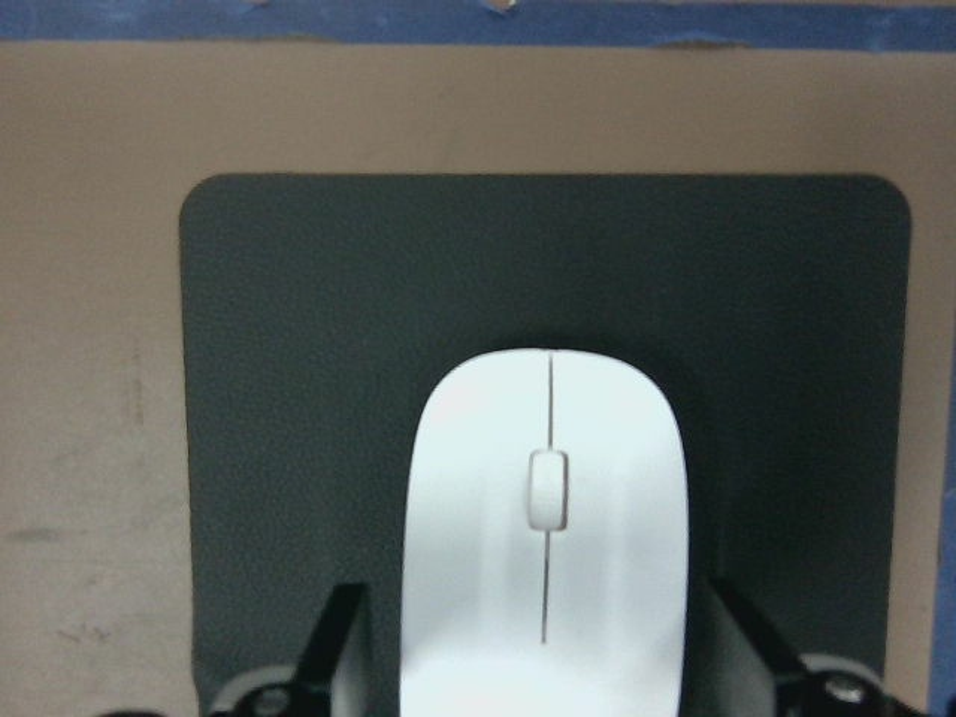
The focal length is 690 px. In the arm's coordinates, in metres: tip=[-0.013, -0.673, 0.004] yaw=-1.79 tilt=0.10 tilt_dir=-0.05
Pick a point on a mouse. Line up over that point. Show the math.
Mouse: pixel (545, 560)
Spot straight below the gripper: (532, 608)
Gap right in the picture ≈ 0.001 m
Gap up in the picture ≈ 0.017 m
Picture right, in the arm's axes = (cos(yaw), sin(yaw)) = (cos(-1.79), sin(-1.79)) = (-0.217, -0.976)
Picture up, in the arm's axes = (-sin(yaw), cos(yaw)) = (0.976, -0.217)
Move = gap right × picture right + gap up × picture up = 0.001 × (-0.217, -0.976) + 0.017 × (0.976, -0.217) = (0.016, -0.005) m
Goal = tip + move = (-0.013, -0.673) + (0.016, -0.005) = (0.003, -0.678) m
Length of the move = √(0.016² + (-0.005)²) = 0.017 m
Already lined up (within 0.02 m)? 0.017 < 0.02, so yes
